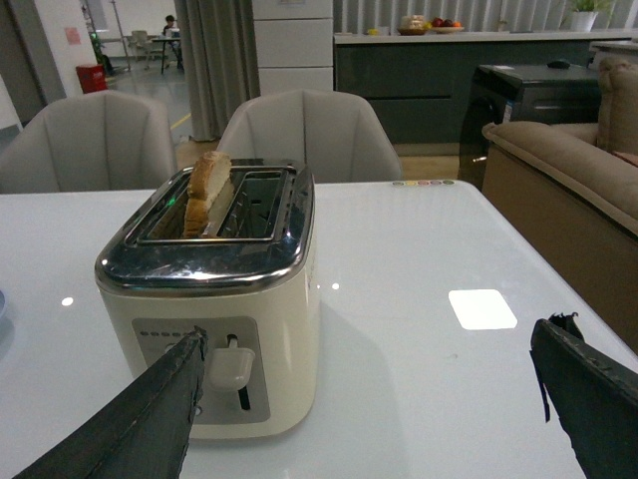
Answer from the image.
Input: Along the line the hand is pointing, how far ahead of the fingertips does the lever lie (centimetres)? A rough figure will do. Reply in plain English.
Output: Close to 10 centimetres.
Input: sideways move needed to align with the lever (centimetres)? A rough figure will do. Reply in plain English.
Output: About 6 centimetres left, I think.
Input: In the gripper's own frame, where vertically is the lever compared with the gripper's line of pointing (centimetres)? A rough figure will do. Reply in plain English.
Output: Shift 12 centimetres down to line up.
